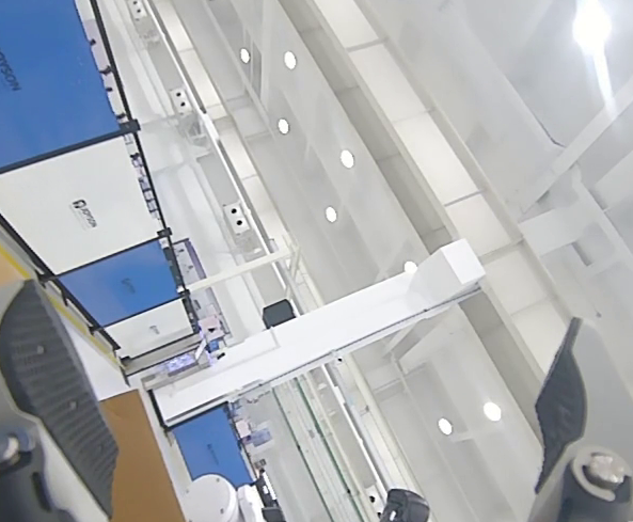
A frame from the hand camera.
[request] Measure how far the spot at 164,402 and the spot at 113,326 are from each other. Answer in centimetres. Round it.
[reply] 164 centimetres.
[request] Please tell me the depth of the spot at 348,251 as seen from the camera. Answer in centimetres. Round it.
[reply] 846 centimetres.
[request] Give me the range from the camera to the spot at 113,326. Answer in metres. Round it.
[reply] 5.16 metres.
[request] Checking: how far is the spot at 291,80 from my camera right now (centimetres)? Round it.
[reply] 838 centimetres.
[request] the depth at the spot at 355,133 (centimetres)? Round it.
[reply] 745 centimetres.
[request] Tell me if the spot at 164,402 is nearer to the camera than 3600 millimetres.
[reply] No.
